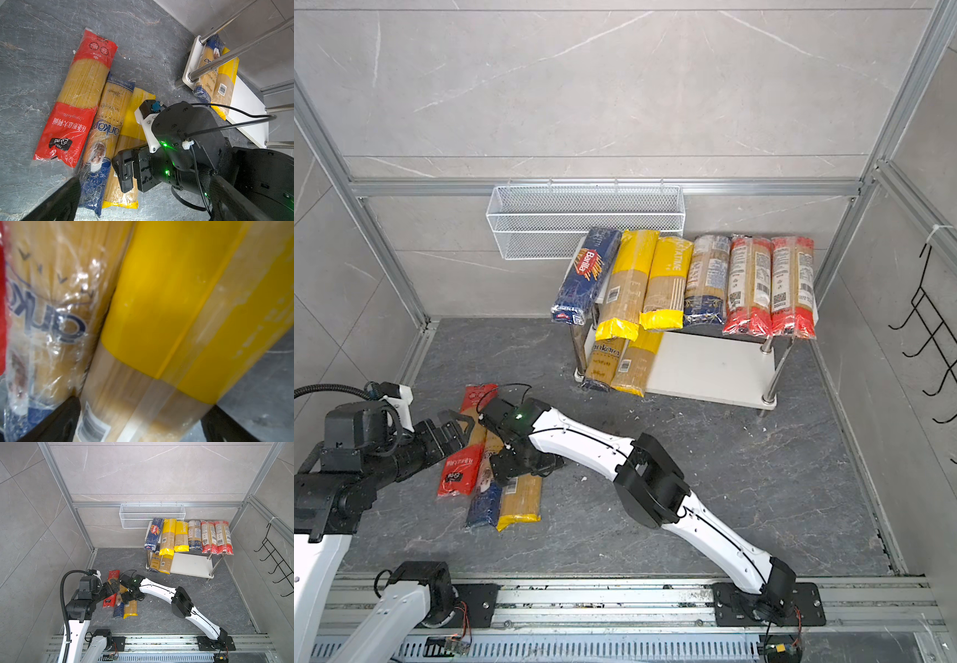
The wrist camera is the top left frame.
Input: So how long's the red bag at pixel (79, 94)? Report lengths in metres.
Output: That's around 0.266 metres.
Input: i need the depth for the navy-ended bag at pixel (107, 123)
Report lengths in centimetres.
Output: The camera is 29.8 centimetres from the navy-ended bag at pixel (107, 123).
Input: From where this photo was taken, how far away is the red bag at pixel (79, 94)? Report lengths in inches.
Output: Maybe 11.1 inches.
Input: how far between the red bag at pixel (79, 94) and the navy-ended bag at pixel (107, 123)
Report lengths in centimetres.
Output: It's about 8.3 centimetres.
